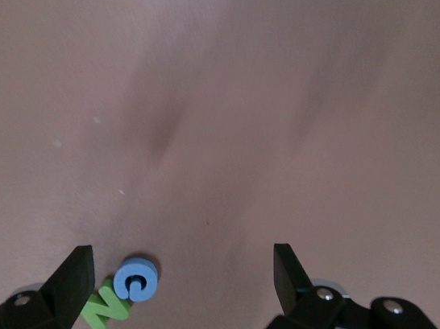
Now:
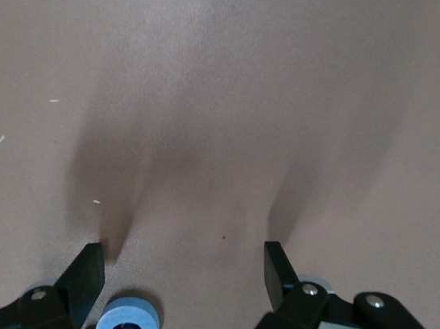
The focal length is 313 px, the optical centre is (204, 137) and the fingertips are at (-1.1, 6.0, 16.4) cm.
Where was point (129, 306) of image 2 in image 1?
[138, 264]
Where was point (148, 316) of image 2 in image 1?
[151, 271]
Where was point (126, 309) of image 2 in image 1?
[136, 266]
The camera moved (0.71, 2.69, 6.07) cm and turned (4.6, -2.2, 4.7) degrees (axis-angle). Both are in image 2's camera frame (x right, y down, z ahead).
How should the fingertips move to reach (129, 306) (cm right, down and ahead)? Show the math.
In image 1: (138, 264)
Lens distortion: small
Without the rotation = (138, 264) rotated by (-4.6, 2.2, -4.7) degrees = (160, 298)
Shift in x = 160 - 129 = 31 px
Pixels from centre = 160 - 204 = -44 px
Depth = (focal length × move right - pixels from centre × move ahead) / shift = (313 × 0.71 - (-44) × 6.07) / 31 = (222.23 - (-267.08)) / 31 = 489.31 / 31 = 15.8 cm
Right of the camera ≈ -3.8 cm
Down from the camera ≈ 8.7 cm
From the fingertips = (right, down, depth) - fingertips = (-3.8, 8.7, 15.8) - (-1.1, 6.0, 16.4) = (-2.7, 2.7, -0.6) cm
Between the fingers? no
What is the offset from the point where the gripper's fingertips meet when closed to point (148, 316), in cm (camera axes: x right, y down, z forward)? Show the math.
In image 1: (151, 271)
Lens distortion: small
Without the rotation = (151, 271) rotated by (-4.6, 2.2, -4.7) degrees = (174, 305)
Shift in x = 174 - 148 = 26 px
Pixels from centre = 174 - 204 = -30 px
Depth = (focal length × move right - pixels from centre × move ahead) / shift = (313 × 0.71 - (-30) × 6.07) / 26 = (222.23 - (-182.1)) / 26 = 404.33 / 26 = 15.6 cm
Right of the camera = (x - centre x) × depth / focal length = (148 - 204) × 15.6 / 313 = -2.8 cm
Down from the camera = (y - centre y) × depth / focal length = (316 - 137) × 15.6 / 313 = 8.9 cm
From the fingertips = (right, down, depth) - fingertips = (-2.8, 8.9, 15.6) - (-1.1, 6.0, 16.4) = (-1.7, 2.9, -0.8) cm
Between the fingers? no
